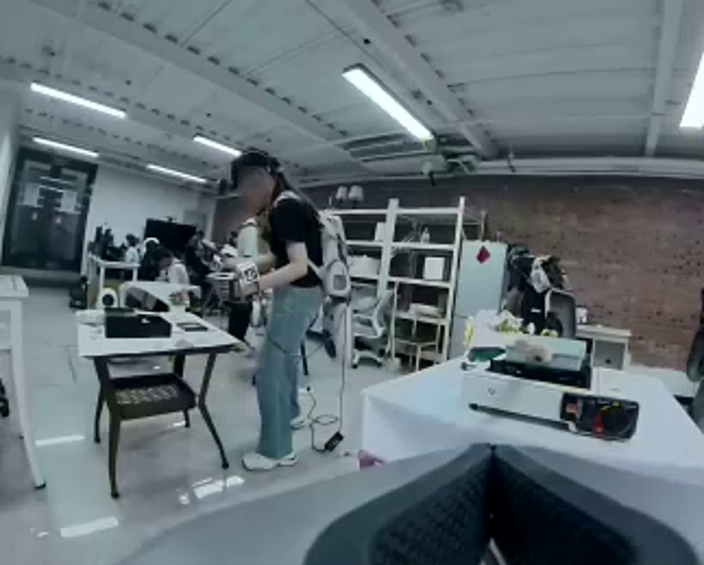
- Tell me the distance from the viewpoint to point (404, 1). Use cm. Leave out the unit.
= 198
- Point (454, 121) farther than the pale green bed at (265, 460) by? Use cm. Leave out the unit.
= no pale green bed in view
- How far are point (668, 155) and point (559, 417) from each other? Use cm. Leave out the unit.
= 403
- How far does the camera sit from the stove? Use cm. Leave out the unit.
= 48
